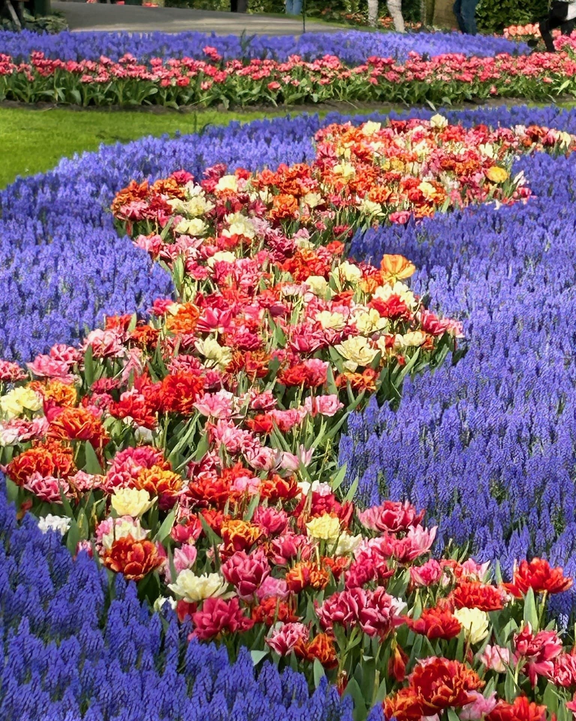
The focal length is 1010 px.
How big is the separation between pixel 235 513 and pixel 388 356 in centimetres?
147

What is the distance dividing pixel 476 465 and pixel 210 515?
3.15 ft

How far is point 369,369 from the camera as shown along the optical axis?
373cm

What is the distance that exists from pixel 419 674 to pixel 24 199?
16.4 ft

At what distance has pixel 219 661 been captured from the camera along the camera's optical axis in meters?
2.04

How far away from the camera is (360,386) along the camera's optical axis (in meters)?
3.67

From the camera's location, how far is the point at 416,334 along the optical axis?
400cm

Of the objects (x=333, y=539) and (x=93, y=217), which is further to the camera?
(x=93, y=217)

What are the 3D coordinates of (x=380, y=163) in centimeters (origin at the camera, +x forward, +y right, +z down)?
(771, 71, -150)

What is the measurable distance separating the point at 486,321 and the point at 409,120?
5438 millimetres

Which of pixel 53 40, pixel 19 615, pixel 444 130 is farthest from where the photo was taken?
pixel 53 40

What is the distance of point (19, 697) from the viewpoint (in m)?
1.85

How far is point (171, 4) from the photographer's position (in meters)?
39.7

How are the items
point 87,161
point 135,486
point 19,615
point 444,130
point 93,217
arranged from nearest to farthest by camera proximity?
point 19,615
point 135,486
point 93,217
point 87,161
point 444,130

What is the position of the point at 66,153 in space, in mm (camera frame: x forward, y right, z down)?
(9023, -1975, -1845)

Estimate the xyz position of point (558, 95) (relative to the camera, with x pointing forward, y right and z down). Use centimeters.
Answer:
(1519, 406, -397)

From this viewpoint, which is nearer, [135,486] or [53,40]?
[135,486]

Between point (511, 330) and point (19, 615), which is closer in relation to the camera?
point (19, 615)

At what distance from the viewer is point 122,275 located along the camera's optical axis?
4836 mm

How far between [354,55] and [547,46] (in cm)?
409

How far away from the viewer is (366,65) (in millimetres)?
13594

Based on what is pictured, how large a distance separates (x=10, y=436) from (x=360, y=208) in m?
3.72

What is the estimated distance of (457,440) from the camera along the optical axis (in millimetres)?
3258
